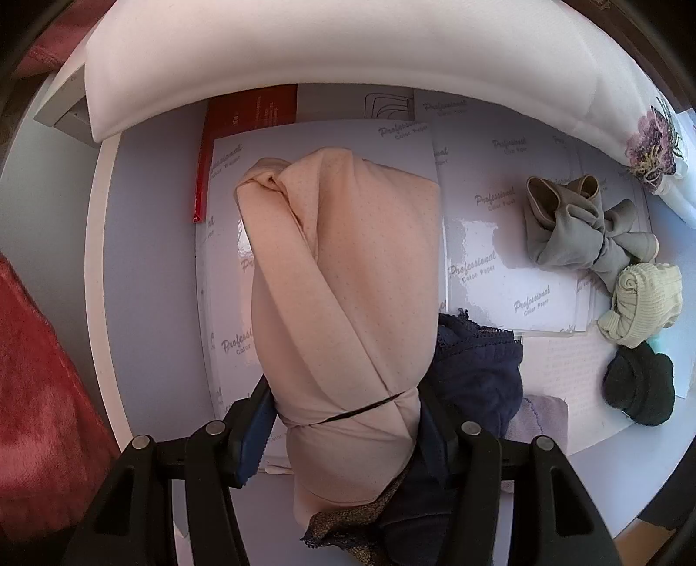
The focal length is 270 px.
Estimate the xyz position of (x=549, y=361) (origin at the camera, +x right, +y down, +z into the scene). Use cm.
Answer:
(17.9, 5.3, 17.8)

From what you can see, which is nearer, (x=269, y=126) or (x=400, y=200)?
(x=400, y=200)

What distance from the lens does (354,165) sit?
7.8cm

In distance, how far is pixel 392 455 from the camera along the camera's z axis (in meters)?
0.091

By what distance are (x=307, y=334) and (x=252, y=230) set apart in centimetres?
3.6

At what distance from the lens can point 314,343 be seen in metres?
0.081

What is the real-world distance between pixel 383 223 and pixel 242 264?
0.441ft

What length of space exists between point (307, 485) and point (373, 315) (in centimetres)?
8.2

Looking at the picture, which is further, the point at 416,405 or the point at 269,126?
the point at 269,126

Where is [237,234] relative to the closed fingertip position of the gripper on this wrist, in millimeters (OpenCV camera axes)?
(-77, -83, 51)

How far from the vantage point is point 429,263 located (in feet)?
0.276

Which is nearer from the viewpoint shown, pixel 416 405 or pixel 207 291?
pixel 416 405

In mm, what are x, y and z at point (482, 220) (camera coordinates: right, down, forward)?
(103, -60, 174)

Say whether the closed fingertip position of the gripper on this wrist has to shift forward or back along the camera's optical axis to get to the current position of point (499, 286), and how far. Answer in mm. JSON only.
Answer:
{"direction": "forward", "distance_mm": 46}

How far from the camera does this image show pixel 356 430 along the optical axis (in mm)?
88

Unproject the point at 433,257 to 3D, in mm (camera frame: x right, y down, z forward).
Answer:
(30, -14, 85)

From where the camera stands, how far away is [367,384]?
0.279ft

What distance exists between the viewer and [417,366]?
0.089 m

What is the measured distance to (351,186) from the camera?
0.253 feet

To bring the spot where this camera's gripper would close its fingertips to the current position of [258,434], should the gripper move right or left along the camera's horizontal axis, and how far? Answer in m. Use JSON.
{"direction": "left", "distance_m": 0.029}

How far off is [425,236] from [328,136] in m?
0.138

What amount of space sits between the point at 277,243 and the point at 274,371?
0.044 metres

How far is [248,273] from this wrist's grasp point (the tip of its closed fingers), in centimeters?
10.2

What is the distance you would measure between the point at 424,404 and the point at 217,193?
0.196 m

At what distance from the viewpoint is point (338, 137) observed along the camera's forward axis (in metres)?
0.171
